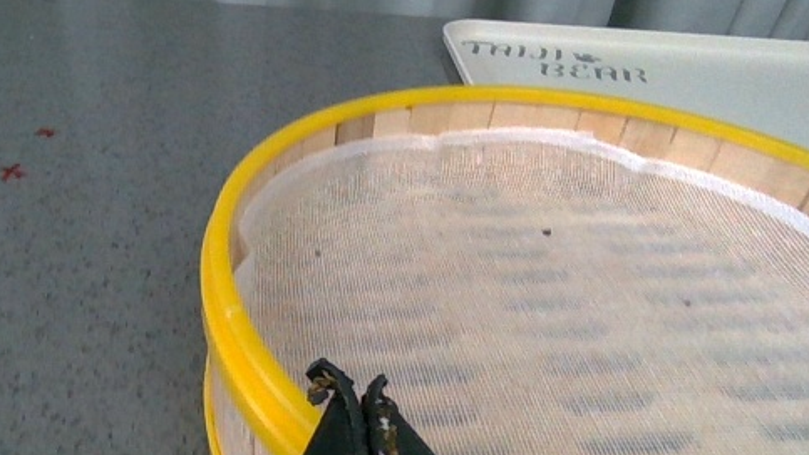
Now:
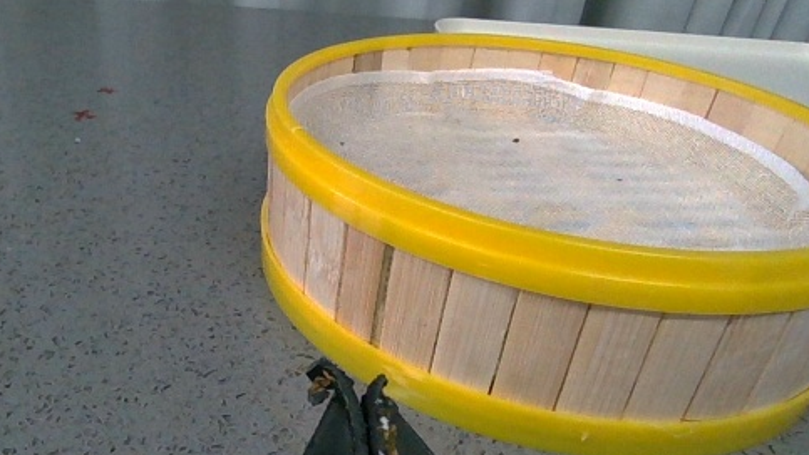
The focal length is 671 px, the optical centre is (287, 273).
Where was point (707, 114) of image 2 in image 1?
[802, 204]
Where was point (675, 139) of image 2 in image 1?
[757, 233]
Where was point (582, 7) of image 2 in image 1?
[613, 1]
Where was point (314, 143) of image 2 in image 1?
[253, 346]
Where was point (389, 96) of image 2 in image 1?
[383, 168]
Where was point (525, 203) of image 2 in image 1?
[563, 354]
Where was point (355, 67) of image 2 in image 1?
[339, 138]
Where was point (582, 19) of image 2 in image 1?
[613, 13]
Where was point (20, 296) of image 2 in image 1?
out of view
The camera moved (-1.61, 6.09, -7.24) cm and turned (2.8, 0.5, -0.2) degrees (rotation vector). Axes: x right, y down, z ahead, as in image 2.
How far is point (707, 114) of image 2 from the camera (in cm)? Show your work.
Same point in image 1: (802, 204)
Lens distortion: small
With the camera's turn undone = (802, 204) rotated by (-2.8, -0.5, 0.2) degrees = (791, 239)
Disparity in y = 239 − 114 = 125 px
Pixels from centre = 239 − 273 = -34 px
Depth = (focal length × move down − pixels from centre × move ahead) / disparity = (671 × 6.09 − (-34) × (-7.24)) / 125 = (4086.39 − 246.16) / 125 = 3840.23 / 125 = 30.7 cm
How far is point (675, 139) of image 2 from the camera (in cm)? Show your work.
Same point in image 1: (757, 233)
Lens distortion: small
With the camera's turn undone = (757, 233) rotated by (-2.8, -0.5, 0.2) degrees = (748, 268)
Disparity in y = 268 − 139 = 129 px
Pixels from centre = 268 − 273 = -5 px
Depth = (focal length × move down − pixels from centre × move ahead) / disparity = (671 × 6.09 − (-5) × (-7.24)) / 129 = (4086.39 − 36.2) / 129 = 4050.19 / 129 = 31.4 cm
